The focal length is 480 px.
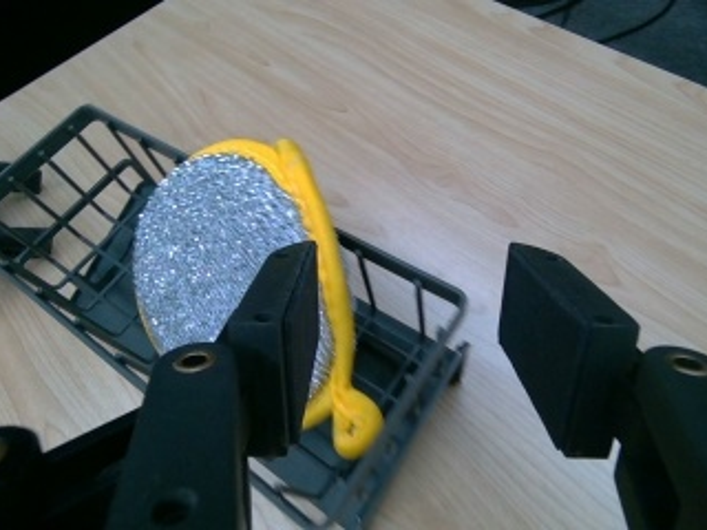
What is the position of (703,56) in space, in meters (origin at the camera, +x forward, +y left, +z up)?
(1.187, -0.900, 0.536)

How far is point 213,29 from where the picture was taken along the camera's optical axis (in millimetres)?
458

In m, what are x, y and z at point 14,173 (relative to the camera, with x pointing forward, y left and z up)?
(0.246, 0.170, 0.046)

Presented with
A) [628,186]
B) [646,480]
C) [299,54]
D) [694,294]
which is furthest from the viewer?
[299,54]

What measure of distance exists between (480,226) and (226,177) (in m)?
0.169

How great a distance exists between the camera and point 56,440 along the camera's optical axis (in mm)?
278

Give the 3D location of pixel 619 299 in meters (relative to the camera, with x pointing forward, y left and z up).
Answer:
(0.263, -0.150, -0.019)

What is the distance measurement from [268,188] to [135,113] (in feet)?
0.954

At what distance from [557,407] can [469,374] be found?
0.181 meters

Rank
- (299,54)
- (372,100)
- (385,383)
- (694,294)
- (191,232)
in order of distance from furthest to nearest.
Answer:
(299,54)
(372,100)
(694,294)
(385,383)
(191,232)

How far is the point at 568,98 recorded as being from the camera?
34.4 cm

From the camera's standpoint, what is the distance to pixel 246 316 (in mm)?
77

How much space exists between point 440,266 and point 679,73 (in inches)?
49.74

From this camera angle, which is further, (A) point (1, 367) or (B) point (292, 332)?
(A) point (1, 367)

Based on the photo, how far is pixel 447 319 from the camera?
274 millimetres

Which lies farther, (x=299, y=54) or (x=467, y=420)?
(x=299, y=54)

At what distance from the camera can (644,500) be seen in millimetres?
65

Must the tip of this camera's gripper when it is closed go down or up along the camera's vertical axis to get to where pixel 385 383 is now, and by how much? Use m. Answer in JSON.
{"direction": "down", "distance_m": 0.051}

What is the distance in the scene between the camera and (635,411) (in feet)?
0.232

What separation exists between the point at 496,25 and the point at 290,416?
41.1 centimetres

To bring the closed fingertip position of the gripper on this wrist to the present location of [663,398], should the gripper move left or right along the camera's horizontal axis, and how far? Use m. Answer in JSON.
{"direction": "right", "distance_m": 0.028}

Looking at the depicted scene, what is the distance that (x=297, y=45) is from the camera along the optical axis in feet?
1.393

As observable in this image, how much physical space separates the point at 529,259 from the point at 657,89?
1.073 feet

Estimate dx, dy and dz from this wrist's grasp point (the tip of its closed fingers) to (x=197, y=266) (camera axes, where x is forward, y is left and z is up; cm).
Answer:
(9.4, 7.9, 0.6)

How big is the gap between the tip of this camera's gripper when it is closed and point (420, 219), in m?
0.205

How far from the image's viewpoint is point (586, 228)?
0.946 feet

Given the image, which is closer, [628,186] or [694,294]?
[694,294]
